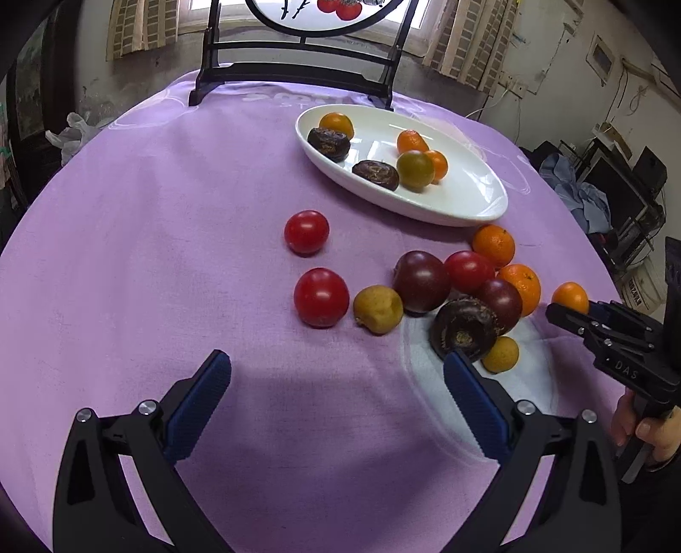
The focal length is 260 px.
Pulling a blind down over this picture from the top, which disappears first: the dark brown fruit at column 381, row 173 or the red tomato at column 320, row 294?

the dark brown fruit

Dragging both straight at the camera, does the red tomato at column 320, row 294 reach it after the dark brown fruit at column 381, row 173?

no

